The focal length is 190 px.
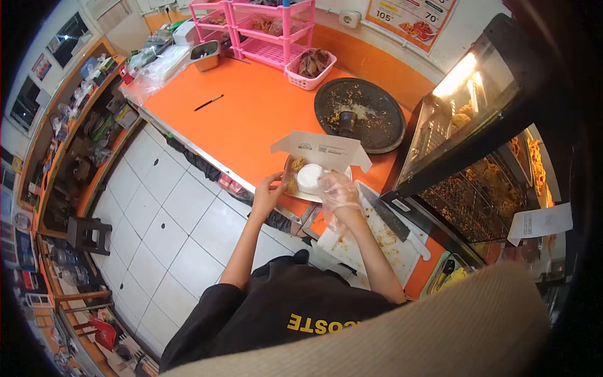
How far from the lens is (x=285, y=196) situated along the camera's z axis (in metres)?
0.564

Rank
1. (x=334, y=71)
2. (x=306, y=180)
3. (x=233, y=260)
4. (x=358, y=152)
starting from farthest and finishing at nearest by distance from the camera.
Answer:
(x=334, y=71), (x=306, y=180), (x=358, y=152), (x=233, y=260)

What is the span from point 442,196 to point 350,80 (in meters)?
0.550

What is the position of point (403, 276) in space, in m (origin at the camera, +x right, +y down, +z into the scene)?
(0.377, 0.297, 0.516)

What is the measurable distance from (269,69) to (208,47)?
43.3 centimetres

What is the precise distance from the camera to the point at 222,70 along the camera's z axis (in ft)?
2.536

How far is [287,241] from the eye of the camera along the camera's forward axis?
138.8cm

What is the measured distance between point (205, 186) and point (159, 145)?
2.498 ft

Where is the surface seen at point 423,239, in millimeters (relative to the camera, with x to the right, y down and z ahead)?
(465, 181, 539)

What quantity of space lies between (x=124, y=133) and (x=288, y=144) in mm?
1995

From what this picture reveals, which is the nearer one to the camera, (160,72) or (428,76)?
(428,76)

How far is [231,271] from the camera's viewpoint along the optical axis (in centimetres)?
37.5

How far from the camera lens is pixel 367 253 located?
1.184ft

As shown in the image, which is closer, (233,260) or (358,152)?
(233,260)

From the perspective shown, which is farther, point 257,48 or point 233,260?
point 257,48

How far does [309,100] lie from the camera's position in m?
0.717

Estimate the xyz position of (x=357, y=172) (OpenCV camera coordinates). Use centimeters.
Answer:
(22.0, -4.9, 61.3)

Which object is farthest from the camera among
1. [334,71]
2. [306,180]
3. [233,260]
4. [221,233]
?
[221,233]

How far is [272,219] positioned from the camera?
4.160ft

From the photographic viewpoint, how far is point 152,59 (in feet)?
2.277

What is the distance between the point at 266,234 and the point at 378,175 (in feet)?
3.238

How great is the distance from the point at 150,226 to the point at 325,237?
5.170ft

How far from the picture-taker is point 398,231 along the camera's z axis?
1.788ft
